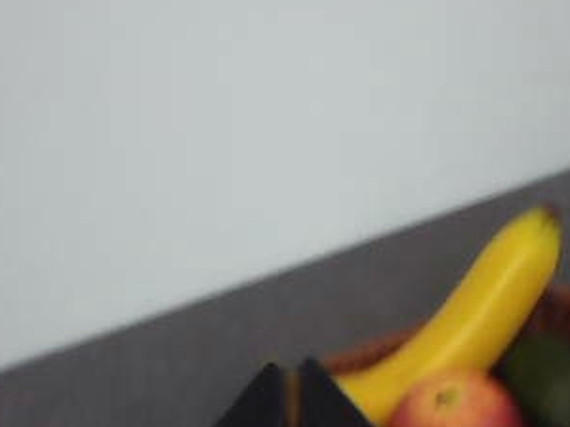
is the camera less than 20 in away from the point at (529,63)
no
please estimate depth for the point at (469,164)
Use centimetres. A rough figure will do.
81 cm
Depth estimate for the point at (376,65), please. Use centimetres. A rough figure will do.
76 cm
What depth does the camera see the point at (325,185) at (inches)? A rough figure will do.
31 in
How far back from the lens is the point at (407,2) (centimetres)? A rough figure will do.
74 cm
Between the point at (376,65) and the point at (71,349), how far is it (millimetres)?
367 mm
